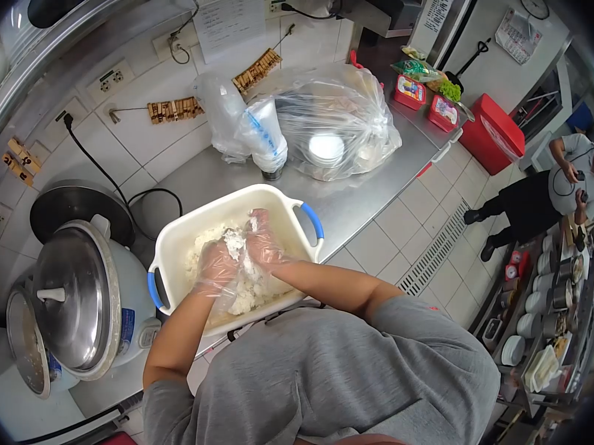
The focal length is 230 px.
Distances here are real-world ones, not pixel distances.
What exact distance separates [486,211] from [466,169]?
0.572 meters

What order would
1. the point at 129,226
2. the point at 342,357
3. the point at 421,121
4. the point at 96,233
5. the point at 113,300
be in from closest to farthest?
1. the point at 342,357
2. the point at 113,300
3. the point at 96,233
4. the point at 129,226
5. the point at 421,121

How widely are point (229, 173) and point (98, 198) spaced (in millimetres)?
556

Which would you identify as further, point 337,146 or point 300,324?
point 337,146

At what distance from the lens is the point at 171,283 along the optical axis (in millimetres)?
501

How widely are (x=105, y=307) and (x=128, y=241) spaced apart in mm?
365

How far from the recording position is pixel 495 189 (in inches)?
60.31

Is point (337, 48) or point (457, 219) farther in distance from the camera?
point (457, 219)

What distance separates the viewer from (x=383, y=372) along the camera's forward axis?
18.0 centimetres

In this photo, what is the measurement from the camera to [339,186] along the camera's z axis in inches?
33.88

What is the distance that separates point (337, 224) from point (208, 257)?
0.437 meters

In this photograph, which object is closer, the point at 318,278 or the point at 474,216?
the point at 318,278

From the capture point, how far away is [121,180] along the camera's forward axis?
0.606 meters

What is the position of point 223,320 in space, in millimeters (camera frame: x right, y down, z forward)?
(-193, 261, 545)

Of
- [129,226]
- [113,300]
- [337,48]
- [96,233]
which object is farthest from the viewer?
[337,48]

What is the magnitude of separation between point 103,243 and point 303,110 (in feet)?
2.111

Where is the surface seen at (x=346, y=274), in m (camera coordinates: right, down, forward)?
(0.090, 0.095, 0.404)

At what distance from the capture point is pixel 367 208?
76.9cm

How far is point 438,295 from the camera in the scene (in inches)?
56.73

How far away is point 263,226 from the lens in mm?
485

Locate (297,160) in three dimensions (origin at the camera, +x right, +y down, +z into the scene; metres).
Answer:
(0.001, -0.202, 0.730)

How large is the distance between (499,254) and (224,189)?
7.455ft

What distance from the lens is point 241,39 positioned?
486 millimetres
